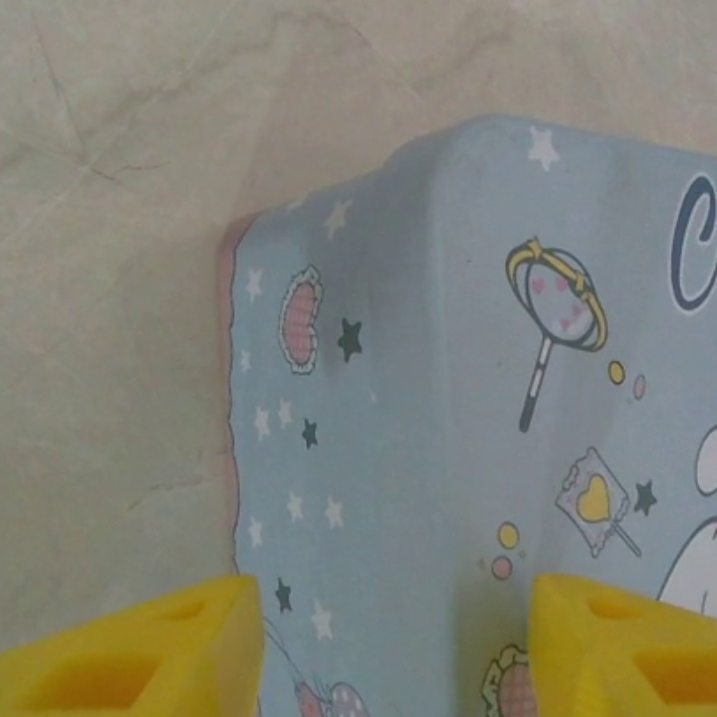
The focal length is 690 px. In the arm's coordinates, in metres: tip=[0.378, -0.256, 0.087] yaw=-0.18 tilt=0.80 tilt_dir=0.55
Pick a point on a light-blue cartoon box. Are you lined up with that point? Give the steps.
Light-blue cartoon box: pixel (534, 347)
Going straight down, the gripper lands at: (395, 611)
Offset right in the picture ≈ 0.014 m
Offset up in the picture ≈ 0.035 m
Picture right, in the arm's axes = (cos(yaw), sin(yaw)) = (cos(-0.18), sin(-0.18)) = (0.984, -0.179)
Picture up, in the arm's axes = (-sin(yaw), cos(yaw)) = (0.179, 0.984)
Move = offset right * picture right + offset up * picture up = 0.014 * (0.984, -0.179) + 0.035 * (0.179, 0.984) = (0.020, 0.032) m
Goal = tip + move = (0.378, -0.256) + (0.020, 0.032) = (0.398, -0.224) m
Length of the move = sqrt(0.020^2 + 0.032^2) = 0.038 m
Lined up (within 0.02 m)? 0.038 >= 0.02, so no
